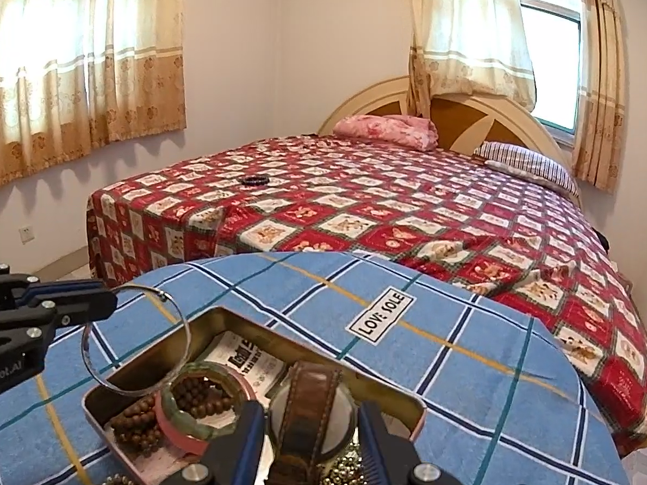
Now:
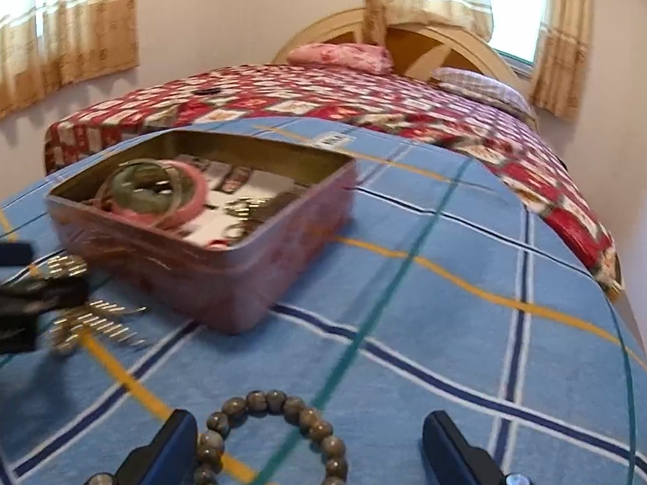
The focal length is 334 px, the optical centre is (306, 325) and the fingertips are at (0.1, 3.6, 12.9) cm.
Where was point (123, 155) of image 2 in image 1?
[164, 339]
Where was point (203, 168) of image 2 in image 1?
[251, 359]
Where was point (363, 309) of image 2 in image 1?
out of view
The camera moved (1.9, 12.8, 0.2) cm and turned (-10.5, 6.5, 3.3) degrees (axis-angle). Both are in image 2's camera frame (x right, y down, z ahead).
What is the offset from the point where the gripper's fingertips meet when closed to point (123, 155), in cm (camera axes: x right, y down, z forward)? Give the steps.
Same point in image 1: (164, 339)
Lens distortion: too large to triangulate
Depth by eye ≈ 23.4 cm
Right of the camera ≈ -16.2 cm
Down from the camera ≈ -15.0 cm
Offset = (right, down, depth) − fingertips = (-16.2, -15.0, 23.4) − (0.1, 3.6, 12.9) = (-16.3, -18.6, 10.5) cm
Would closing now pinch that exact spot? no
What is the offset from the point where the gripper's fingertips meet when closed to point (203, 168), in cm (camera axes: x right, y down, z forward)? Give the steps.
Same point in image 1: (251, 359)
Lens distortion: too large to triangulate
Depth by eye ≈ 28.1 cm
Right of the camera ≈ -9.8 cm
Down from the camera ≈ -14.9 cm
Offset = (right, down, depth) − fingertips = (-9.8, -14.9, 28.1) − (0.1, 3.6, 12.9) = (-9.9, -18.5, 15.2) cm
Would closing now pinch that exact spot? no
